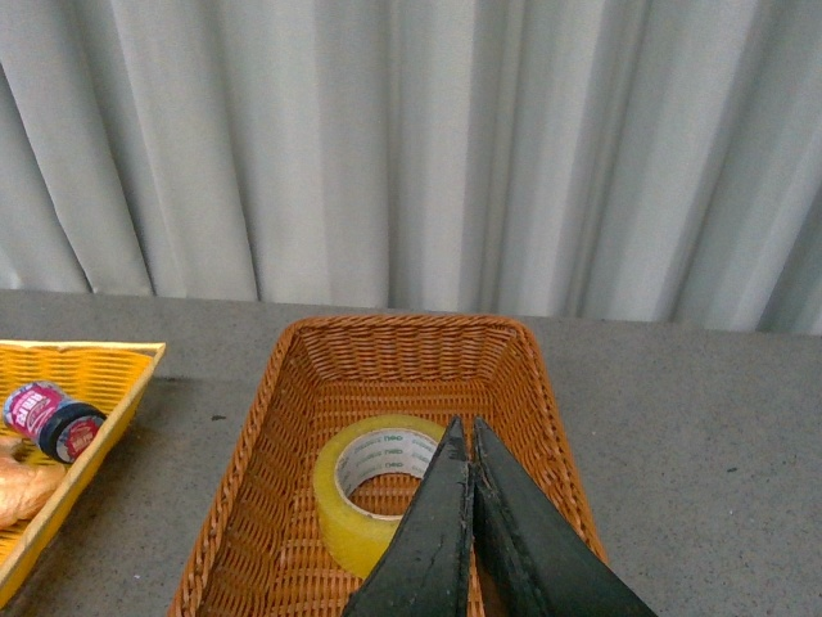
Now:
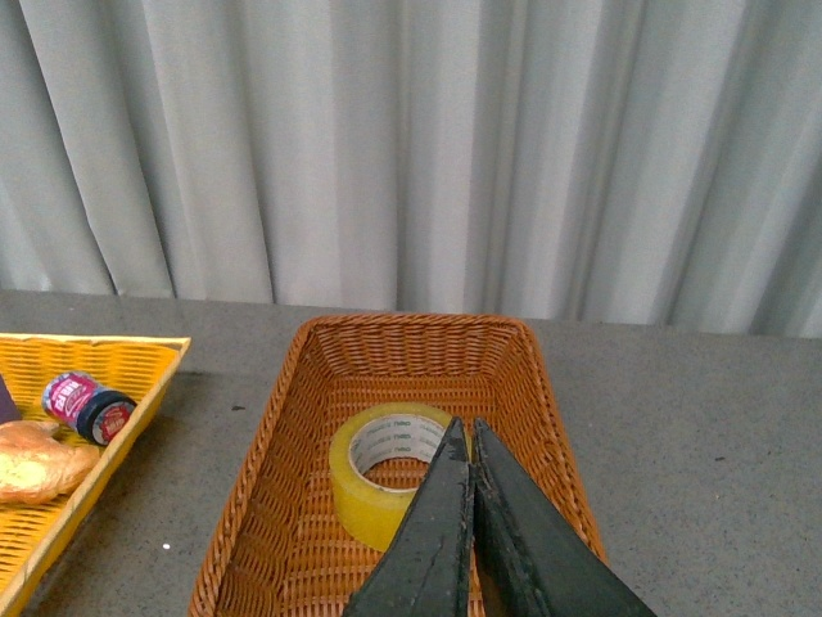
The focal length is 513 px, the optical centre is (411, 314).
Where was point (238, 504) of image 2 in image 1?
[211, 536]
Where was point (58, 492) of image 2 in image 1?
[17, 518]
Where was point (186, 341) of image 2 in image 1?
[161, 346]
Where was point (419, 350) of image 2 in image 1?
[412, 353]
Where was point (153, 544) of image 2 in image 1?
[122, 574]
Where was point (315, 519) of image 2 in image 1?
[299, 545]
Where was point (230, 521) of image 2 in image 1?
[202, 555]
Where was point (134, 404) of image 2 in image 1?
[103, 417]
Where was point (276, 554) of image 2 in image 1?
[255, 587]
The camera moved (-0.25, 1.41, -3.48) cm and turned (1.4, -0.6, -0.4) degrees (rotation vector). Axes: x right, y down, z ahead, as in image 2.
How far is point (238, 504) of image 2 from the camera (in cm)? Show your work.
Same point in image 1: (211, 536)
Lens distortion: small
With the camera's turn undone = (211, 536) rotated by (-1.4, 0.6, 0.4) degrees = (213, 549)
Disparity in y = 549 - 504 = 45 px
Pixels from centre = 549 - 314 = 235 px
Depth = (focal length × move down - pixels from centre × move ahead) / disparity = (513 × 1.41 - 235 × (-3.48)) / 45 = (723.33 - (-817.8)) / 45 = 1541.13 / 45 = 34.2 cm
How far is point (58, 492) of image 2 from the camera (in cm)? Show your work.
Same point in image 1: (17, 518)
Lens distortion: small
With the camera's turn undone = (17, 518) rotated by (-1.4, 0.6, 0.4) degrees = (20, 528)
Disparity in x = 20 - 58 = -38 px
Pixels from centre = 20 - 411 = -391 px
Depth = (focal length × move right - pixels from centre × move ahead) / disparity = (513 × (-0.25) - (-391) × (-3.48)) / (-38) = (-128.25 - 1360.68) / (-38) = -1488.93 / (-38) = 39.2 cm
